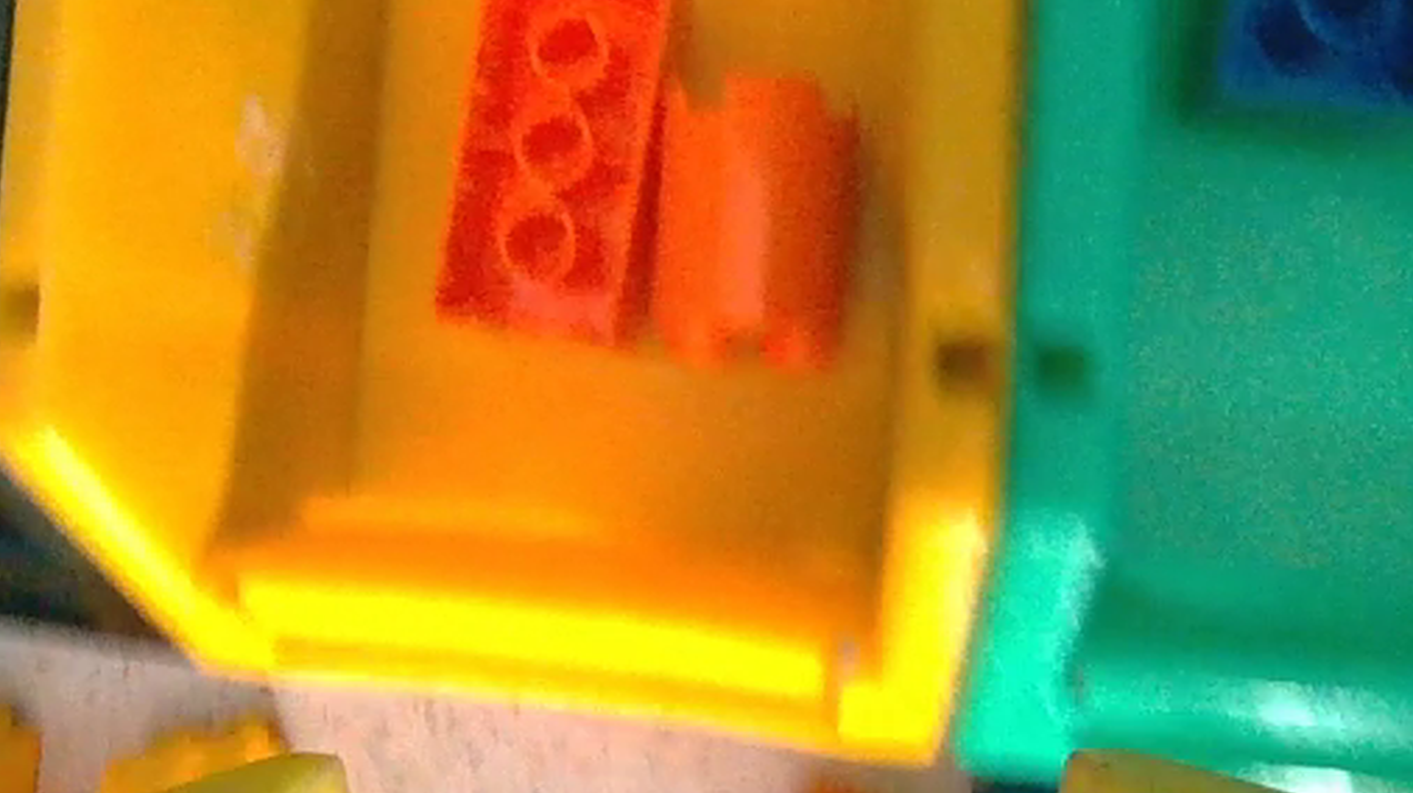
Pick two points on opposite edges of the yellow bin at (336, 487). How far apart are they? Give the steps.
Actual span ≈ 12.0 cm
Opposite edges: (0, 190), (1010, 242)
Span in pixels = √((1010 - 0)² + (242 - 190)²) = 1011 px
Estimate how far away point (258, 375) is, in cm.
17.2
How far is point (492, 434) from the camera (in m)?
0.200
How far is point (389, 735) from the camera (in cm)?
21.0
